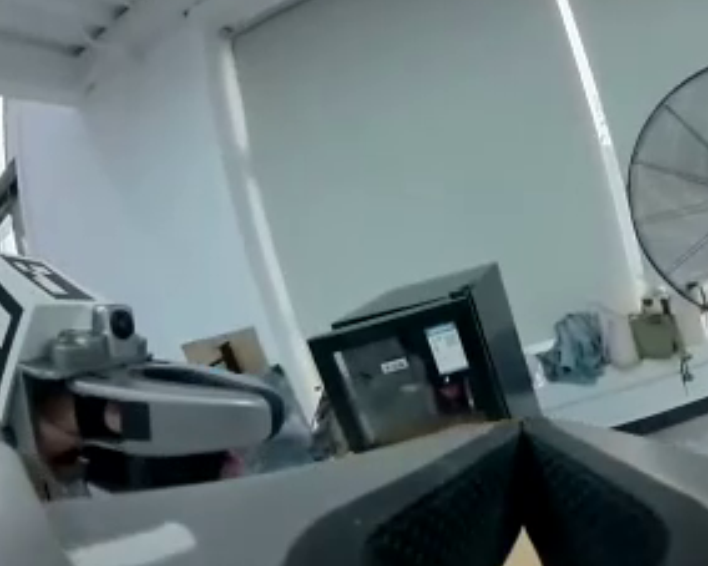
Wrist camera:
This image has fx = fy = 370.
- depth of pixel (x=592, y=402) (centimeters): 138
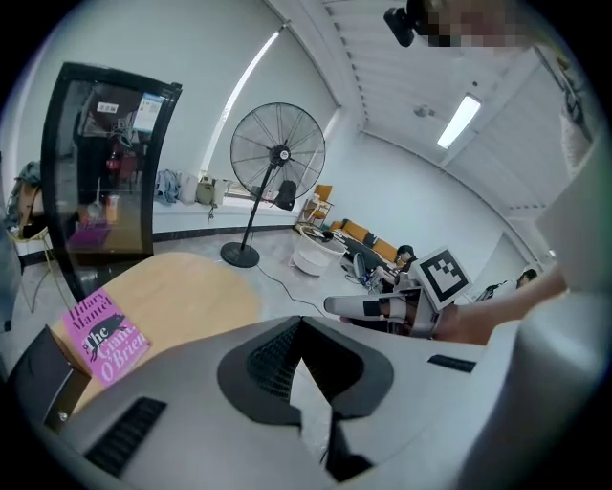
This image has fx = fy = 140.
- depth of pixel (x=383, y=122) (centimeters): 223
